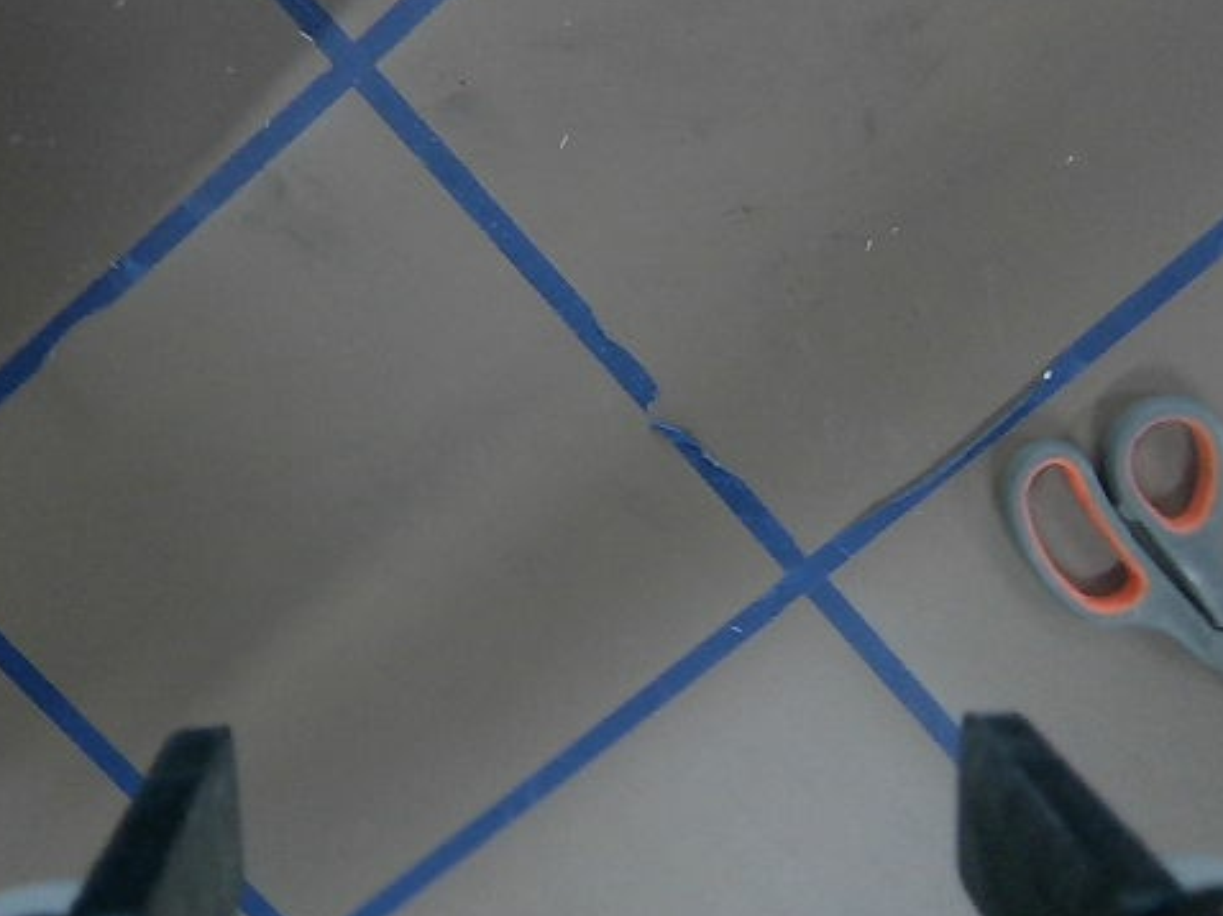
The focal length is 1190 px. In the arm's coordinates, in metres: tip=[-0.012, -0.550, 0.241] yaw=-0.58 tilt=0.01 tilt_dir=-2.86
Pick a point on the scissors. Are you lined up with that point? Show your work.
Scissors: pixel (1170, 582)
Spot straight below the gripper: (545, 404)
Offset right in the picture ~ 0.214 m
Offset up in the picture ~ -0.066 m
Picture right, in the arm's axes = (cos(yaw), sin(yaw)) = (cos(-0.58), sin(-0.58)) = (0.836, -0.548)
Picture up, in the arm's axes = (-sin(yaw), cos(yaw)) = (0.548, 0.836)
Move = offset right * picture right + offset up * picture up = 0.214 * (0.836, -0.548) + (-0.066) * (0.548, 0.836) = (0.143, -0.172) m
New position = tip + move = (-0.012, -0.550) + (0.143, -0.172) = (0.131, -0.722) m
Length of the move = sqrt(0.143**2 + (-0.172)**2) = 0.224 m
Lined up (within 0.02 m)? 0.224 >= 0.02, so no
